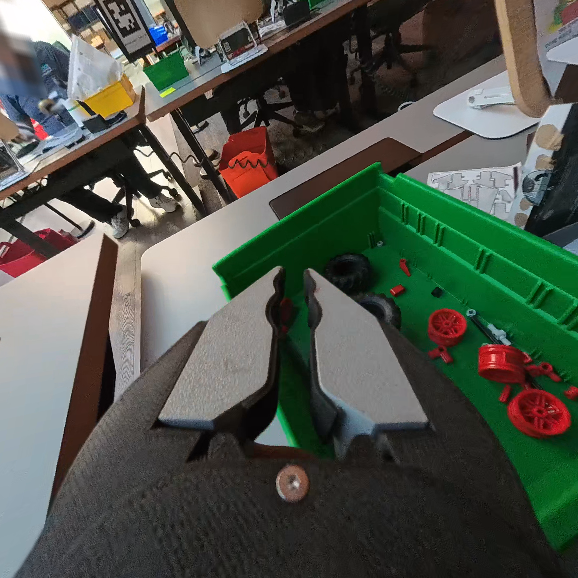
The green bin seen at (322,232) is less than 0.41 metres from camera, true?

Yes.

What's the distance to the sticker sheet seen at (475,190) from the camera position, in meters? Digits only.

0.357

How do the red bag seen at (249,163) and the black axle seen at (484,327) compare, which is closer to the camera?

black axle

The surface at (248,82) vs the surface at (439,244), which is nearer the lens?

surface at (439,244)

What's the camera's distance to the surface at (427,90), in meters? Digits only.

1.816

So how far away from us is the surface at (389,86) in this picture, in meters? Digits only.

2.053

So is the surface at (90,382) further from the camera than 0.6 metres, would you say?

No.

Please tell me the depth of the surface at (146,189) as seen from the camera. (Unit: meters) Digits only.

1.995

